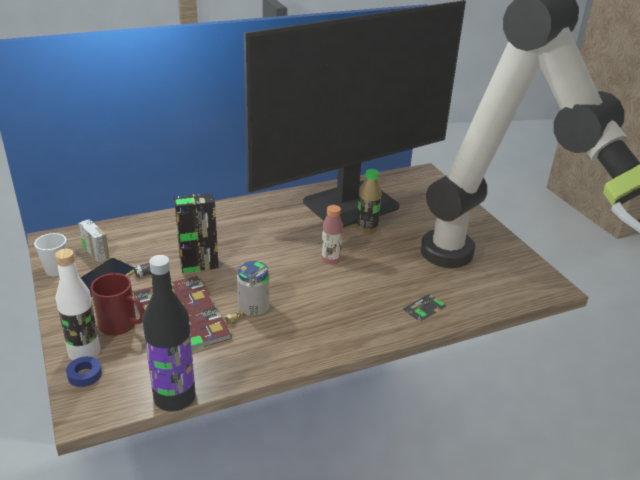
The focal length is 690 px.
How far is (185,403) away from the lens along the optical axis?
4.001 feet

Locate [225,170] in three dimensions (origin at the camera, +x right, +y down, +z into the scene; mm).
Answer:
(-266, -196, 1939)

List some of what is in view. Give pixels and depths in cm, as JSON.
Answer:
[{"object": "bottle", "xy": [75, 309], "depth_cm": 124.2}]

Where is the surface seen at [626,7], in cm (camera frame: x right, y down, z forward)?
(139.4, -105.8, 313.1)

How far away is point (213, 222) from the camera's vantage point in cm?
150.5

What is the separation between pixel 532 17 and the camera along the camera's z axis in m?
1.23

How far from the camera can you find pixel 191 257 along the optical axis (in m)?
1.54

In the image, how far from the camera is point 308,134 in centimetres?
163.4

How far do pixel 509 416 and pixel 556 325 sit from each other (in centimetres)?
59.6

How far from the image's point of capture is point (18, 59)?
157.0 cm

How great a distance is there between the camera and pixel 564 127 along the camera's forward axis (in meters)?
1.34

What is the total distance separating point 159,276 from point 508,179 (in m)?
3.18

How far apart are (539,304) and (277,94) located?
0.74 metres

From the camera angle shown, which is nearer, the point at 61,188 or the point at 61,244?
the point at 61,244

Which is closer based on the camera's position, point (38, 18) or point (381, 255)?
point (381, 255)

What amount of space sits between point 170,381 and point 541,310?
808mm

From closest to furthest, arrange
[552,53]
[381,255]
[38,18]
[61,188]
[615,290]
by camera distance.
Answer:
[552,53]
[381,255]
[61,188]
[615,290]
[38,18]

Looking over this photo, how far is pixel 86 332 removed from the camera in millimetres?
1280
